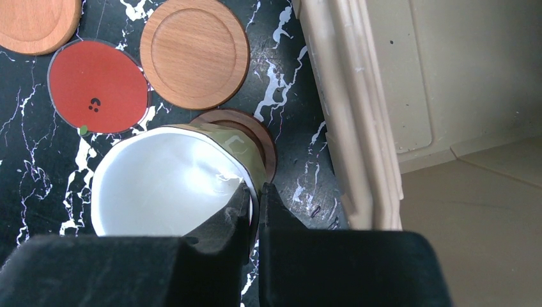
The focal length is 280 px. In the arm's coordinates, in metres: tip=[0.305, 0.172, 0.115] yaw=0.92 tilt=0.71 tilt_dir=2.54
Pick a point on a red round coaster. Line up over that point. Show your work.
Red round coaster: at (98, 87)
Where the gripper would land: (256, 189)
Gap right in the image ~ -0.143 m
Gap up in the image ~ 0.062 m
Image right, in the arm's axes = (cos(yaw), sin(yaw)) = (cos(0.92), sin(0.92)) = (0.606, 0.796)
Image up, in the arm's axes = (-sin(yaw), cos(yaw)) = (-0.796, 0.606)
Move = gap right * image right + gap up * image up = -0.143 * (0.606, 0.796) + 0.062 * (-0.796, 0.606) = (-0.136, -0.076) m
Goal = tip + move = (0.305, 0.172) + (-0.136, -0.076) = (0.169, 0.096) m
Length of the move = sqrt((-0.136)**2 + (-0.076)**2) = 0.156 m
Lined up already (within 0.02 m)? 0.156 >= 0.02, so no
